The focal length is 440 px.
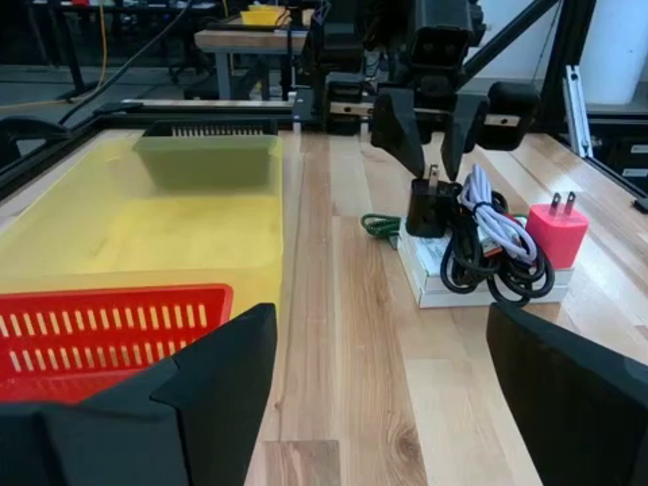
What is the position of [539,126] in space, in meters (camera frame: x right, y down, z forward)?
(0.368, -0.199, 0.727)

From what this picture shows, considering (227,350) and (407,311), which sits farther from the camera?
(407,311)

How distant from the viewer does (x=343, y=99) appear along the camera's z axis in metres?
0.395

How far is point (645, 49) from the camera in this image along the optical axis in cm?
398.0

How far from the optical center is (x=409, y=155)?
13.88 inches

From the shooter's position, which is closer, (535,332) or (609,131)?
(535,332)

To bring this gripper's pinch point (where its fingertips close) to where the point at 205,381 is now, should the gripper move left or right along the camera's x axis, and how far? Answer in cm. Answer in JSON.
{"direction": "left", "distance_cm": 3.4}

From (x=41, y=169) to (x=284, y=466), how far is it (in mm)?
522

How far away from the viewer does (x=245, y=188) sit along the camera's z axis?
1.652 ft

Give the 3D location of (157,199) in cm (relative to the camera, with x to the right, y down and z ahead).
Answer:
(-18.6, -4.9, 49.9)

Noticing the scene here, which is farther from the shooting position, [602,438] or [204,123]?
[204,123]

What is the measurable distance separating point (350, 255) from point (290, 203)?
0.124 metres

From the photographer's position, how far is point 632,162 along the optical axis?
2.433ft

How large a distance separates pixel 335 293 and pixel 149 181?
274 millimetres

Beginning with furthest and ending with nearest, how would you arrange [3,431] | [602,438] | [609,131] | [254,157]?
[609,131] > [254,157] > [602,438] > [3,431]

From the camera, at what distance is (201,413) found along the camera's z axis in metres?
0.066

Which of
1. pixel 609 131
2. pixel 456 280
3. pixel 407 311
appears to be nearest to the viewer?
pixel 456 280

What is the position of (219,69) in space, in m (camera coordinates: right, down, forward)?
(-0.475, -0.792, 2.021)

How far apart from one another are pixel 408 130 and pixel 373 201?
0.149 m

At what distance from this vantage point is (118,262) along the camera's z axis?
38.9cm

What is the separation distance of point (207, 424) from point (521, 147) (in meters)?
0.702

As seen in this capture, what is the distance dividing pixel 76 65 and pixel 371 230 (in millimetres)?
5267

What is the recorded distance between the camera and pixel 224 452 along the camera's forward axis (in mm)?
75

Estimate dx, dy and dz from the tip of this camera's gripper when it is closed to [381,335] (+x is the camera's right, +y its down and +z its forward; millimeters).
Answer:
(25, 46, 200)

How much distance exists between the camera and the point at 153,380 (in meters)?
0.068

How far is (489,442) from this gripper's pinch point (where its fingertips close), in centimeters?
17.2

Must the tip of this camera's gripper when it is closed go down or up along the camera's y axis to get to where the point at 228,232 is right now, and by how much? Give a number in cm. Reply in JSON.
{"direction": "up", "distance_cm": 3.0}
